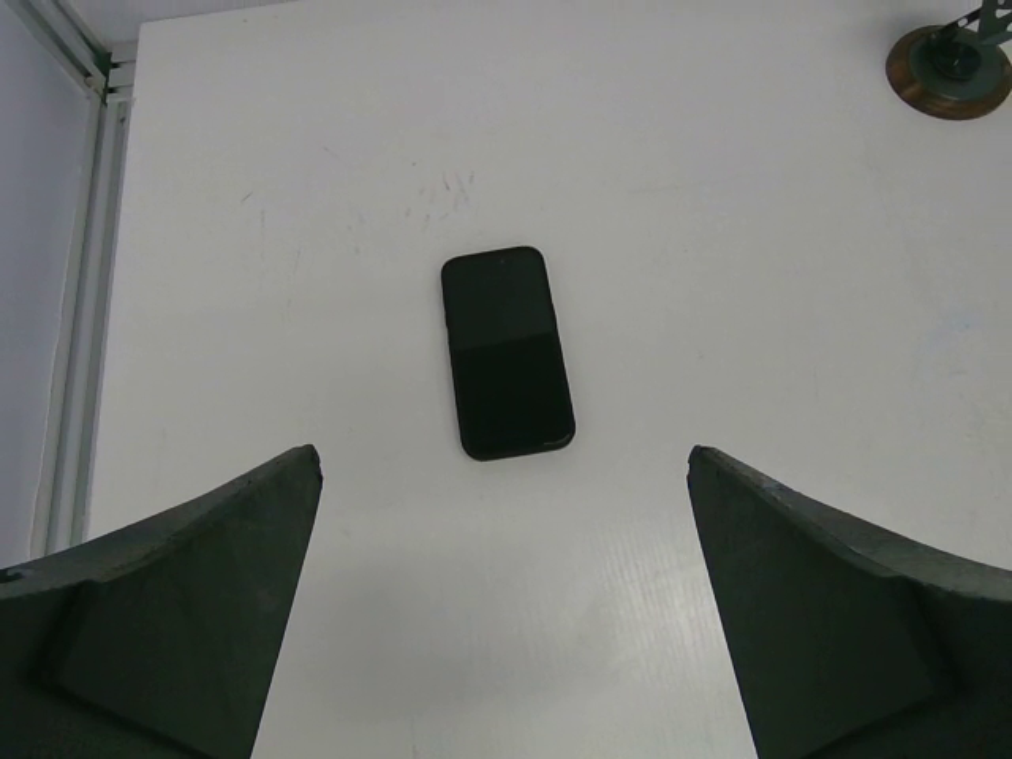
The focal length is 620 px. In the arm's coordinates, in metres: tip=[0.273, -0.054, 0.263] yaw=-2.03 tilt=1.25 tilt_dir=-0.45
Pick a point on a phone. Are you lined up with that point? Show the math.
Phone: pixel (511, 386)
Where the gripper would land if lowered straight down: (528, 560)
Error right in the image ≈ -0.008 m
Error up in the image ≈ 0.112 m
Image right, in the arm's axes = (cos(yaw), sin(yaw)) = (cos(-2.03), sin(-2.03)) = (-0.443, -0.896)
Image up, in the arm's axes = (-sin(yaw), cos(yaw)) = (0.896, -0.443)
Move = error right × image right + error up × image up = -0.008 × (-0.443, -0.896) + 0.112 × (0.896, -0.443) = (0.104, -0.042) m
New position = tip + move = (0.273, -0.054) + (0.104, -0.042) = (0.377, -0.096) m
Distance to move = √(0.104² + (-0.042)²) = 0.112 m
Lined up (within 0.02 m)? 0.112 ≥ 0.02, so no
